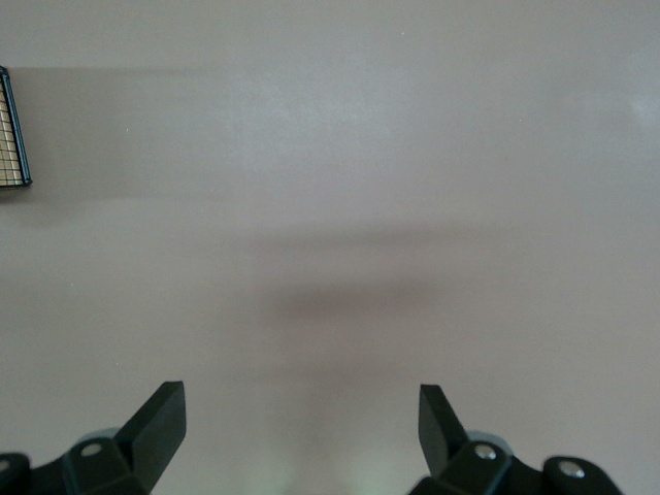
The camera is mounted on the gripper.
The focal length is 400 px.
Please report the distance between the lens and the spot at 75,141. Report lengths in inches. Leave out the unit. 21.6
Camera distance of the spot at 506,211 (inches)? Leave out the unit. 22.7
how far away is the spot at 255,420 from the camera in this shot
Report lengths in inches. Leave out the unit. 25.3
